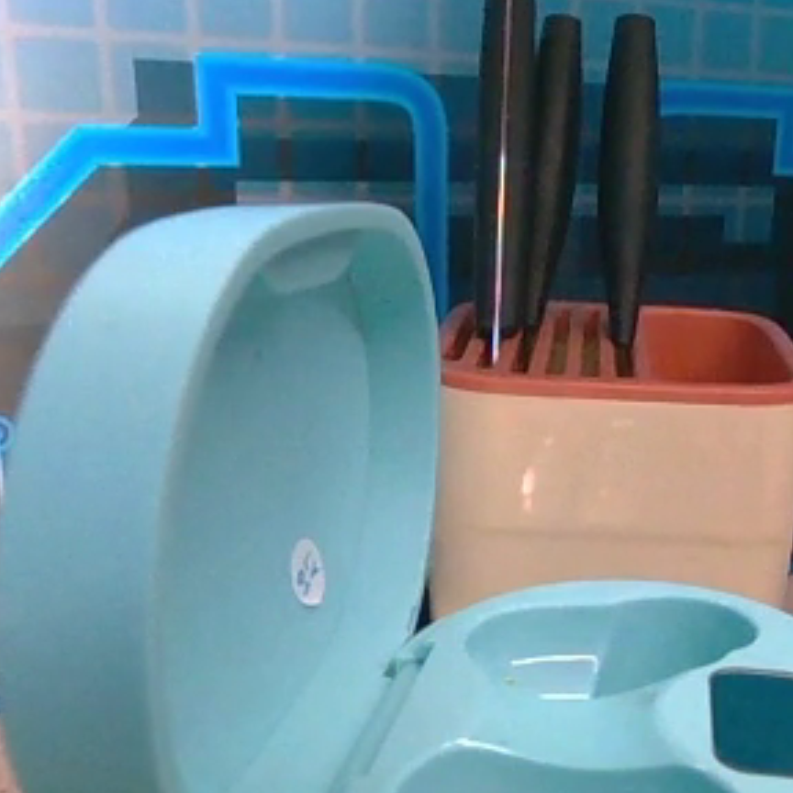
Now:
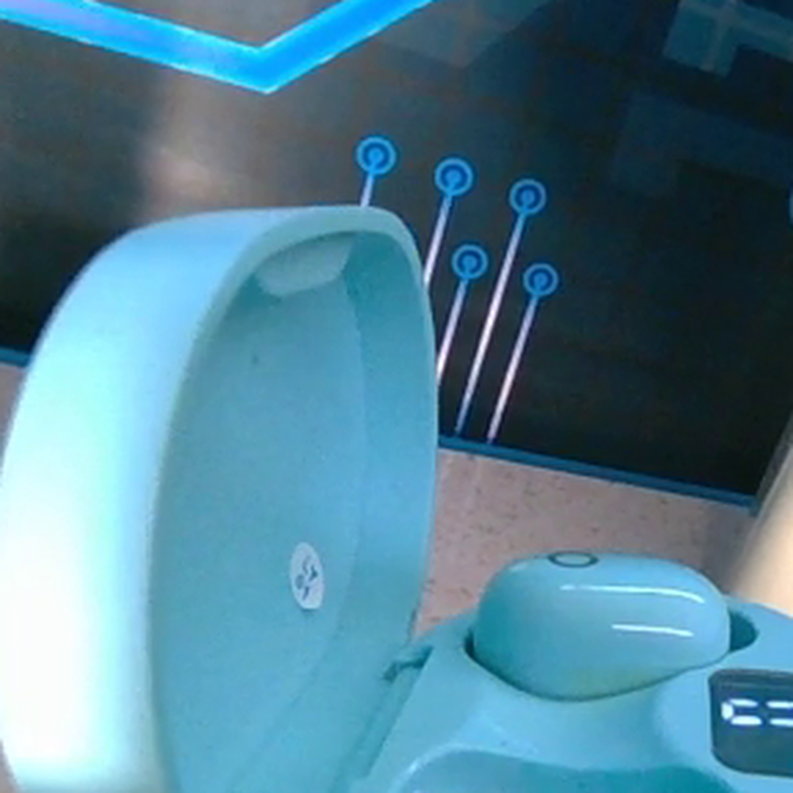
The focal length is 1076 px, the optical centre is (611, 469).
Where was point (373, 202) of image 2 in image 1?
[10, 477]
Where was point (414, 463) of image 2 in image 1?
moved
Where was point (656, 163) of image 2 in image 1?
hidden
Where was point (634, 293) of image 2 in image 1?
hidden
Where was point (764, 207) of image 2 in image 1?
hidden
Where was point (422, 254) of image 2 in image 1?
hidden
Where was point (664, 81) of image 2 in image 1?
hidden
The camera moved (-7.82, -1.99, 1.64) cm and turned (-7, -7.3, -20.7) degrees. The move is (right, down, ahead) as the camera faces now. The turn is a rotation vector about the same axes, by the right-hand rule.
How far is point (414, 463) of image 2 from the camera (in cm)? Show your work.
Same point in image 1: it moved, so can't triangulate
Estimated depth ≈ 9.9 cm
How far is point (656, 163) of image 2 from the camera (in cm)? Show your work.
Same point in image 1: hidden, so can't triangulate
Estimated depth ≈ 52.3 cm
